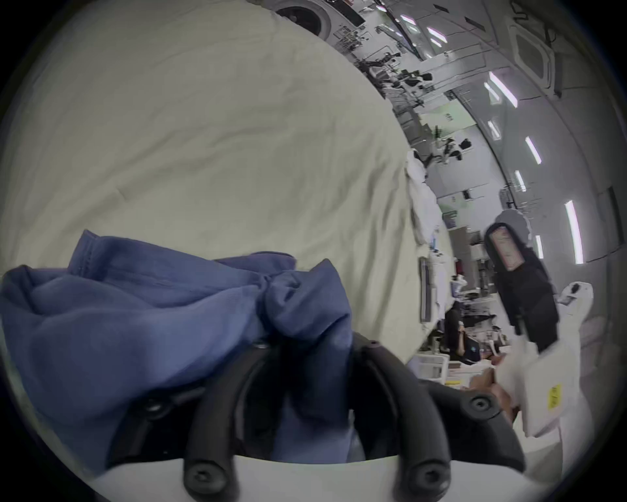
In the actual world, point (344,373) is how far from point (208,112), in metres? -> 0.206 metres.
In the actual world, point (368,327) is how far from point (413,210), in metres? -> 0.337 metres.
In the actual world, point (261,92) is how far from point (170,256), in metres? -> 0.197 metres.
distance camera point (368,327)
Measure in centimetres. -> 21.4 centimetres.
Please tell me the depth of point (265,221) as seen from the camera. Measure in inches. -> 5.7 inches.
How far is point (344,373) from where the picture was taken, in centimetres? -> 7.3 centimetres.
